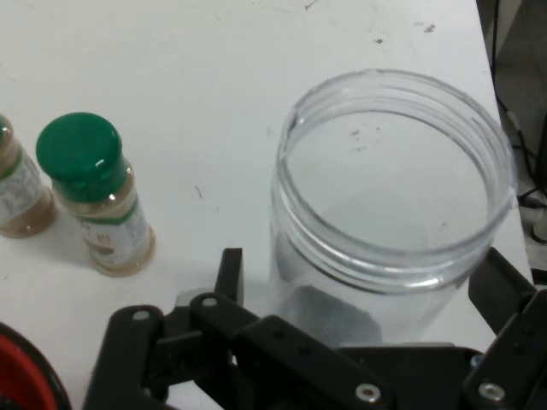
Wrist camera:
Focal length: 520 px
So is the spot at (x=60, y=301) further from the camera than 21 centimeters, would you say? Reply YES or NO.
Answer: YES
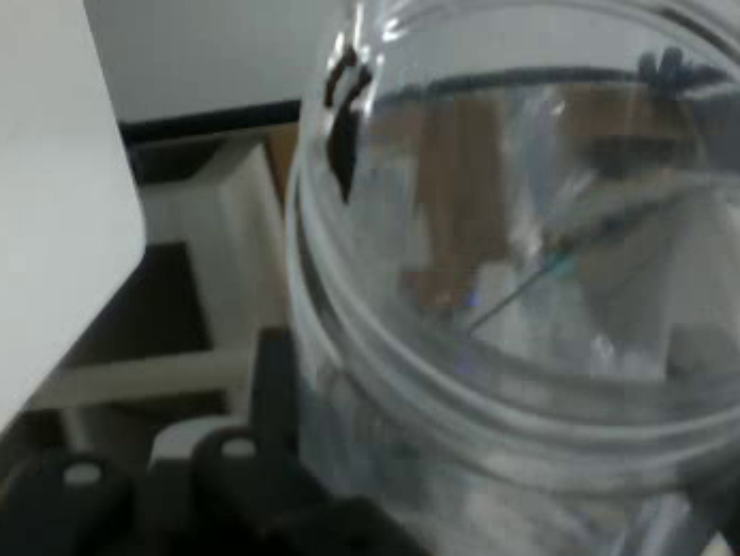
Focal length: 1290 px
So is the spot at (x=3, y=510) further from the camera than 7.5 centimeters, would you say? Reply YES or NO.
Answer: YES
